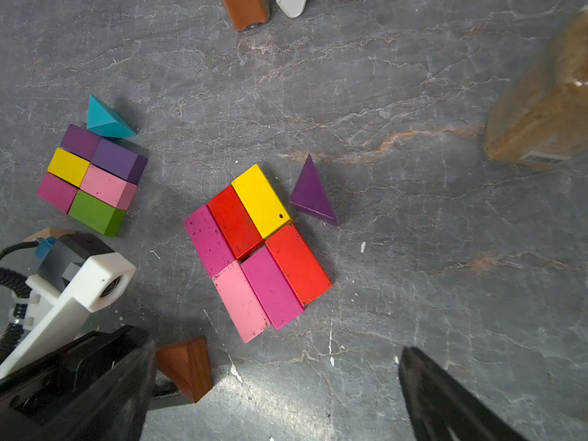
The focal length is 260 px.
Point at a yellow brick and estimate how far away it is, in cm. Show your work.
Location: (263, 205)
Endpoints: (243, 173), (277, 229)
Size in the image = √((277 - 243)² + (229 - 173)²) = 66 px
Real size ≈ 6.0 cm
Depth = focal length · real size / size in the image = 260 · 6.0 / 66 = 23.6 cm
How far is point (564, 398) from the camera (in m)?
0.171
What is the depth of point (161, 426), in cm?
23.7
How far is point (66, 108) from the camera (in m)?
0.347
